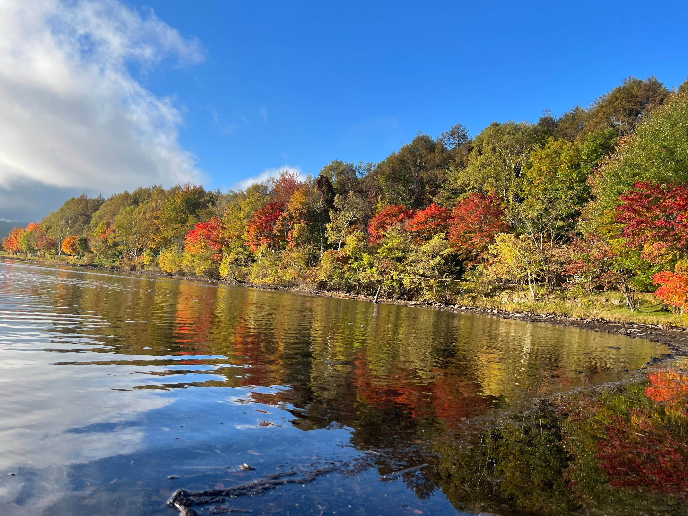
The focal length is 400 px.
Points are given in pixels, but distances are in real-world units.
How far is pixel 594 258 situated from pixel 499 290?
10218mm

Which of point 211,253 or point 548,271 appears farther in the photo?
point 211,253

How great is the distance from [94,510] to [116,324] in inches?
474

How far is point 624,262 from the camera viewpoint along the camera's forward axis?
28486 mm

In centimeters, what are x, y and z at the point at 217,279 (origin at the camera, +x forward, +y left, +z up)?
(6955, 2213, -376)

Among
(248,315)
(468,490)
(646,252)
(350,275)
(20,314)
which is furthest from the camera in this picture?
(350,275)

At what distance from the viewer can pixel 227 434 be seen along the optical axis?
513 cm

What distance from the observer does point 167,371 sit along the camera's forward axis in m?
8.21

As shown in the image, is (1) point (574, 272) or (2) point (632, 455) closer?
(2) point (632, 455)

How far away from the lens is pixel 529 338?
19.1 m

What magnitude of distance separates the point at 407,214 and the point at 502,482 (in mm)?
50279

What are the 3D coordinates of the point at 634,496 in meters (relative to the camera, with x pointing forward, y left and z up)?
(4.18, -2.93, -2.41)

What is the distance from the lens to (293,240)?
60.2 meters

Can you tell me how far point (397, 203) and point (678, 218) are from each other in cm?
3937

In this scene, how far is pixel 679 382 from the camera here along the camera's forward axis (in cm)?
1032

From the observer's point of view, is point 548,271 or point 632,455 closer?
point 632,455

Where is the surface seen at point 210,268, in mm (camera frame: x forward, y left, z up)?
(70364, 23643, -1879)

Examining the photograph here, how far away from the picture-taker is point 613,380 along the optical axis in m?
10.3

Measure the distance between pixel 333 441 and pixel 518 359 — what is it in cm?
953

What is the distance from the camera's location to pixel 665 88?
166ft

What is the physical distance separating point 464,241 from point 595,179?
13017 mm

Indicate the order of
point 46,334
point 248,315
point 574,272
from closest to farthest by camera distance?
point 46,334, point 248,315, point 574,272

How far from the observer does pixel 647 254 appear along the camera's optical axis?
2591 centimetres
